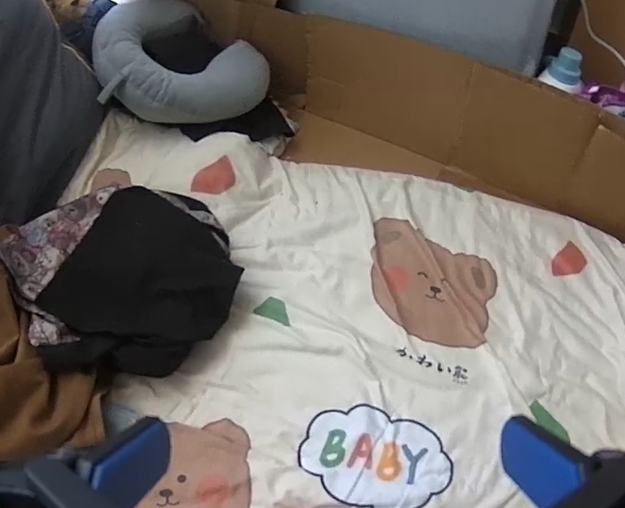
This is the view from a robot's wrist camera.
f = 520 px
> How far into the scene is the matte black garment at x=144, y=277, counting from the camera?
about 59.9 cm
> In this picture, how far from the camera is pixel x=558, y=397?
about 59.4 cm
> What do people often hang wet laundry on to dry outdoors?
A clothesline
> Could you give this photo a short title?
Clothes on a bear-print bedcover
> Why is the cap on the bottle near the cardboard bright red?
The cap on that bottle is actually blue, not red.
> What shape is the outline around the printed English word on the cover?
It is shaped like a puffy cloud.
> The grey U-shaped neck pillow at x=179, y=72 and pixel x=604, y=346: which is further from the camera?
the grey U-shaped neck pillow at x=179, y=72
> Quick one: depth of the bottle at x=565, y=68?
about 73.2 cm
